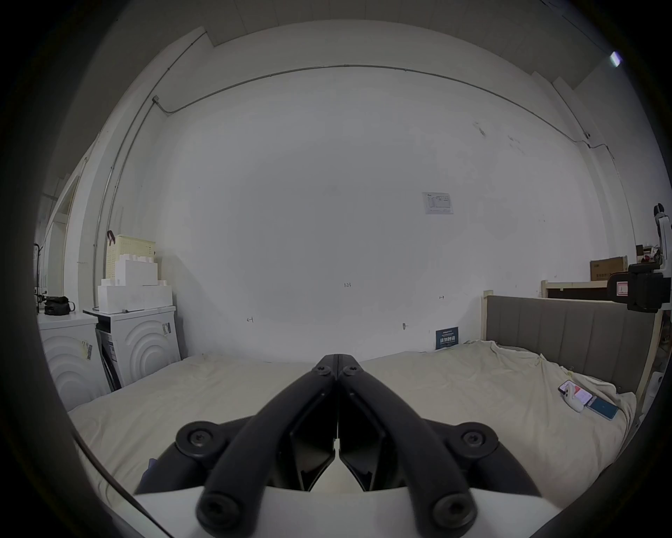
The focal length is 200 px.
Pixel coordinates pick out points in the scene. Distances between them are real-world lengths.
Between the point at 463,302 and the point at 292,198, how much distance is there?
135.4cm

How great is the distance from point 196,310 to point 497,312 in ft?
6.704

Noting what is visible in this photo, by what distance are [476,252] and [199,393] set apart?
1.827 m

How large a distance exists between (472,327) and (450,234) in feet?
2.217

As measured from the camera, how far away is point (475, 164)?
4.027ft

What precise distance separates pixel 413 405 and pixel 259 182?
1.552 meters

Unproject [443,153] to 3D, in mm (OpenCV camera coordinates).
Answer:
(840, -908, 1240)

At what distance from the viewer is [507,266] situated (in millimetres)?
1168

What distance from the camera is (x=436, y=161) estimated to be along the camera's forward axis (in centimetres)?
123.7

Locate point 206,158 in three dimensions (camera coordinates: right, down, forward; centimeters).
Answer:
(-113.1, -96.6, 130.4)

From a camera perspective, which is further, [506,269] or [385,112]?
[385,112]

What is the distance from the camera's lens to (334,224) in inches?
48.27

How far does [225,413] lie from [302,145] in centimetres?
163.8

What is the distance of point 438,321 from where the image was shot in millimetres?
1165

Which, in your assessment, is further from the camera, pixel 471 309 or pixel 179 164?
pixel 179 164

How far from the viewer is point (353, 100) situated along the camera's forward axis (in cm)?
129.6

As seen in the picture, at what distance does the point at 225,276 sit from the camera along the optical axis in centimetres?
122.6

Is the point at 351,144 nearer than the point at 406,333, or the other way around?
the point at 406,333

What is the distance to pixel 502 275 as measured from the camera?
116.5 cm

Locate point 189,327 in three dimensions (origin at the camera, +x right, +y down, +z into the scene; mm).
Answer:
(-1131, 443, 1209)

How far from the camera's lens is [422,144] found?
124.9 centimetres
